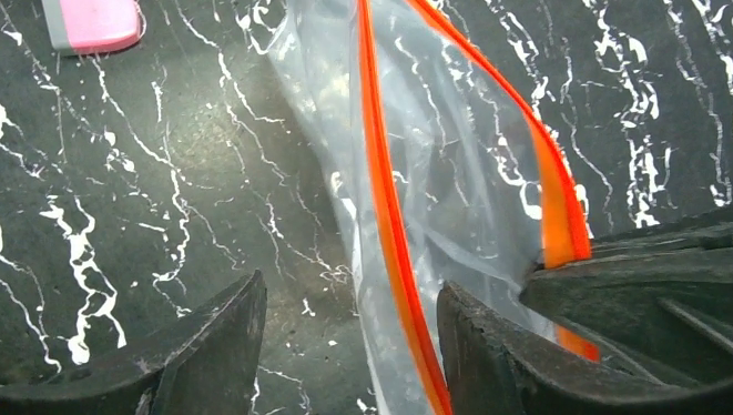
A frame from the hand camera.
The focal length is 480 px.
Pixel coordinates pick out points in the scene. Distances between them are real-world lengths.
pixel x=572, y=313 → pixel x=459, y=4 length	33 cm.
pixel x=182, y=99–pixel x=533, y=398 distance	33 cm.
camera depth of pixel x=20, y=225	31 cm.
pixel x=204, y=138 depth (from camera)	34 cm.
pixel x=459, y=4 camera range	40 cm.
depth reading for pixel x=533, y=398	7 cm.
